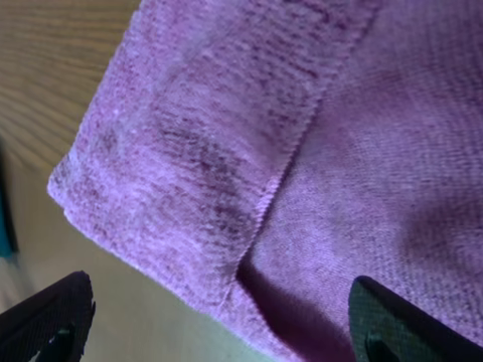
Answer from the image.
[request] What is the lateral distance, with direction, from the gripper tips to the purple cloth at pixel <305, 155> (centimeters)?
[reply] 3.4 centimeters to the right.
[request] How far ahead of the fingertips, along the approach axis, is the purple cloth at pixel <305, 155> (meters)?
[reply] 0.049 meters.
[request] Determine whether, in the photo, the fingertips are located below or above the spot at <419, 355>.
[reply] Above.
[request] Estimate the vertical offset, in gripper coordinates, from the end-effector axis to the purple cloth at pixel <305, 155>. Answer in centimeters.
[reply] 2.7 centimeters up.
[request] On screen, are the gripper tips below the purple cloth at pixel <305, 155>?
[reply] Yes.
